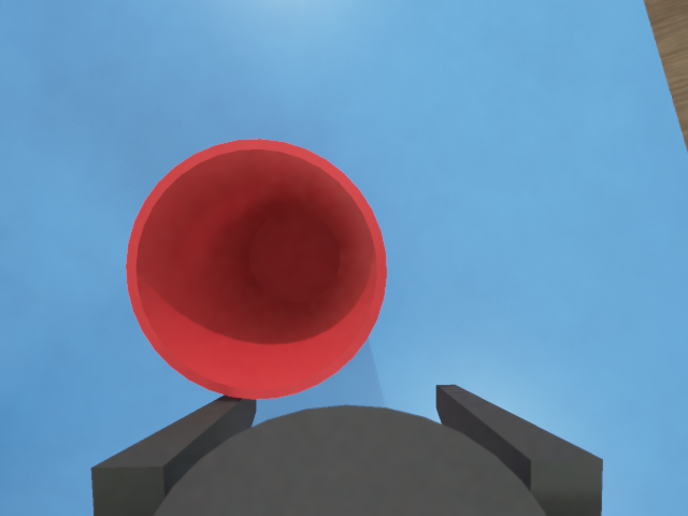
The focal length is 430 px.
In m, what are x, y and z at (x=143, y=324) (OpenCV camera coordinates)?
(-0.060, 0.020, 0.129)

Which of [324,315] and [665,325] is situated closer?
[324,315]

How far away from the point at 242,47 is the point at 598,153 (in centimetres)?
19.8

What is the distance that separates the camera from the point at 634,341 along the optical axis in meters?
0.237

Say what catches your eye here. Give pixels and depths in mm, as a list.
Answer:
- cup (256,269): 231 mm

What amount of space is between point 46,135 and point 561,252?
0.283m

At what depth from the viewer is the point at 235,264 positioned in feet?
0.690

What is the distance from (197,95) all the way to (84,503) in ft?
0.761

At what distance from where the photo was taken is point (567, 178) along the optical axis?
0.766 feet

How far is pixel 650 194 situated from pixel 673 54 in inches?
35.00

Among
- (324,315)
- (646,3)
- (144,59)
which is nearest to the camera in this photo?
(324,315)

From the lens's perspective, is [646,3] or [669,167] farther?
[646,3]

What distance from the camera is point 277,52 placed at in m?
0.230

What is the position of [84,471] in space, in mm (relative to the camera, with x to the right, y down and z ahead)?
(-143, 118, 240)

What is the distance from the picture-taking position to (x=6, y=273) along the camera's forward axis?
0.771 feet

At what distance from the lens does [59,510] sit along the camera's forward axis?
24.0 cm

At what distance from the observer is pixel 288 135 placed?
0.762 feet

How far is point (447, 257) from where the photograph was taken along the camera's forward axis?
0.235 metres
